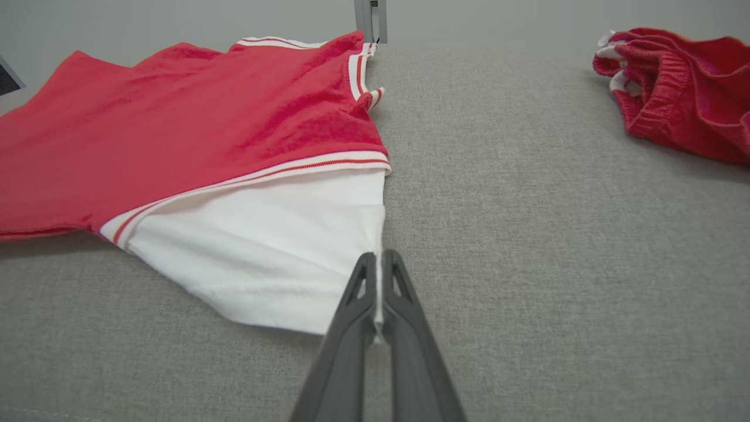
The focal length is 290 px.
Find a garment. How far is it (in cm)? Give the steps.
Position in the image: (686, 106)
Opposite edges: (667, 146), (680, 36)
Span in the image = √((680 - 667)² + (146 - 36)²) = 111 px
Real span ≈ 6.8 cm
Distance from the camera = focal length × real span / span in the image = 290 × 6.8 / 111 = 17.8 cm
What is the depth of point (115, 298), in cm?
14.3
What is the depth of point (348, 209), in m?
0.156
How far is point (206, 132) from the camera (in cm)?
21.4
